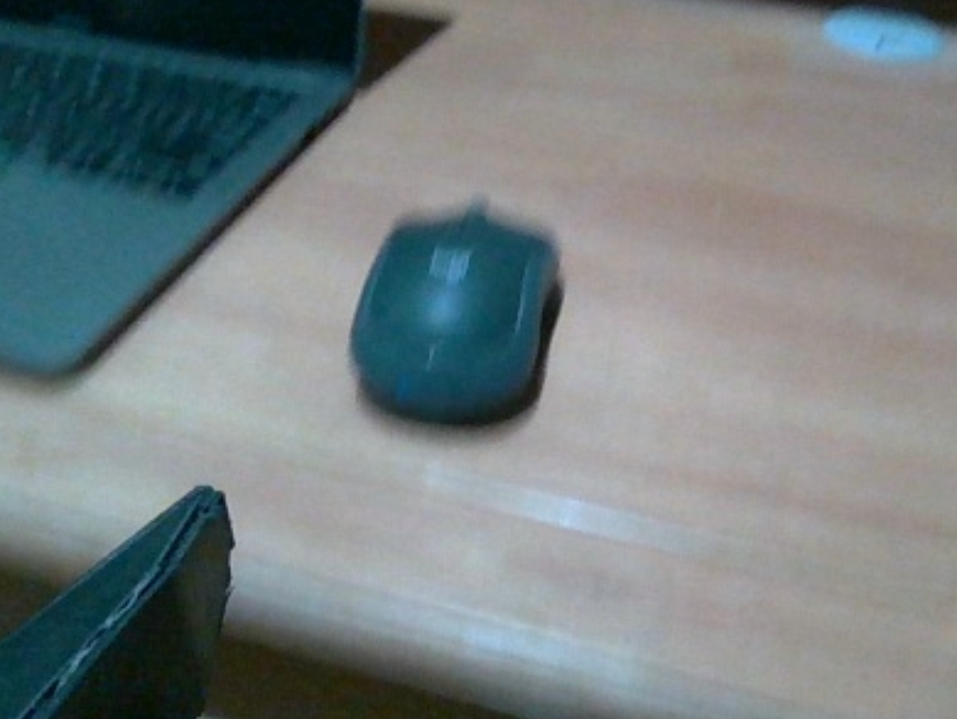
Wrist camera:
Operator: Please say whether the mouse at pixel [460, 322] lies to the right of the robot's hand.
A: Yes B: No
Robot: B: No
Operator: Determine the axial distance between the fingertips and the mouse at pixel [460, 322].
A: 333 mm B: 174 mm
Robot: B: 174 mm
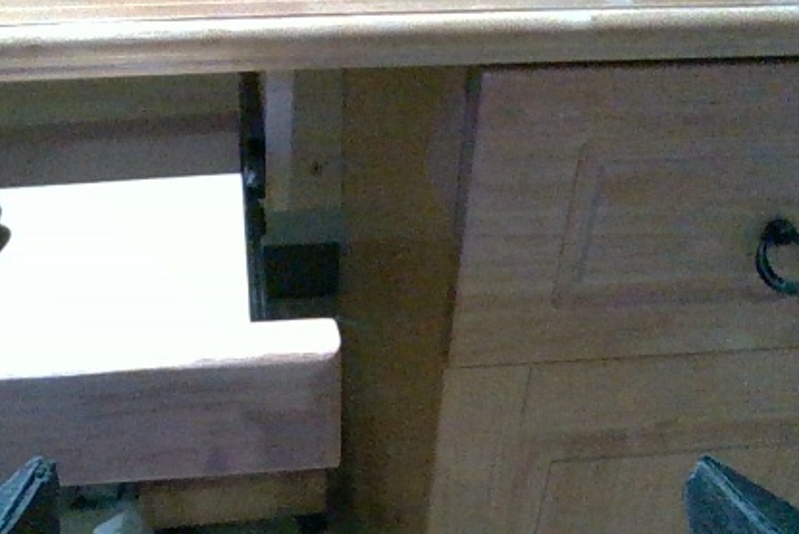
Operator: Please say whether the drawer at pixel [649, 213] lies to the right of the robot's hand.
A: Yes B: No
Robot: A: Yes
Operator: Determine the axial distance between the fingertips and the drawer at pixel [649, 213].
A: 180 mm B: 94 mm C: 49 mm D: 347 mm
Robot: D: 347 mm
